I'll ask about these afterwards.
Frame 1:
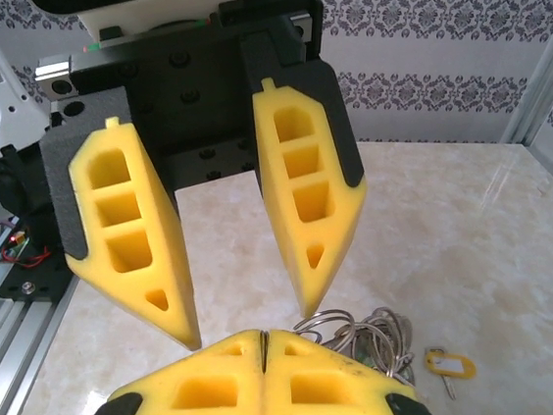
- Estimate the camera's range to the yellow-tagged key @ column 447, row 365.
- Approximately 0.386 m
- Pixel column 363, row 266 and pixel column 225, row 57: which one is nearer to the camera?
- Pixel column 225, row 57
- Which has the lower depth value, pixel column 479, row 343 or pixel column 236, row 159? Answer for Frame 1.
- Pixel column 236, row 159
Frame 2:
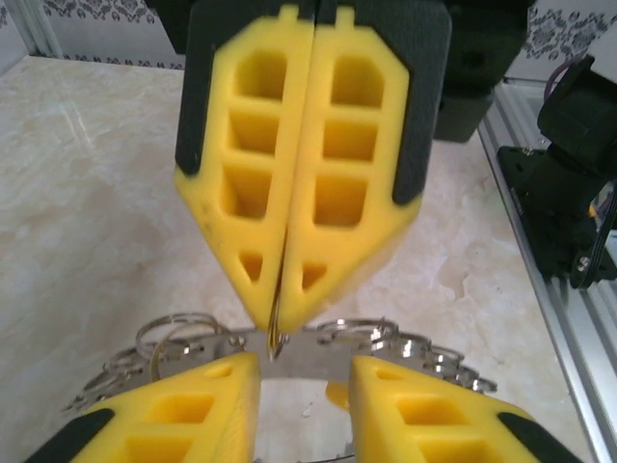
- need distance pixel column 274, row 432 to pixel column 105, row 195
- Approximately 0.299 m
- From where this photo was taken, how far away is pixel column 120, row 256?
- Approximately 0.351 m
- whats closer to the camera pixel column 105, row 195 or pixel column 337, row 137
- Pixel column 337, row 137
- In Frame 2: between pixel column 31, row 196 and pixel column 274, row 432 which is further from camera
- Pixel column 31, row 196
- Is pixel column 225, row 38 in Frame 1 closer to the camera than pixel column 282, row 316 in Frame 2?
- No
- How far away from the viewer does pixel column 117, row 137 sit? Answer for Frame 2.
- Approximately 0.475 m
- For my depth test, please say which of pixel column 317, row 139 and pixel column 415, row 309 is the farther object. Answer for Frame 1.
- Pixel column 415, row 309
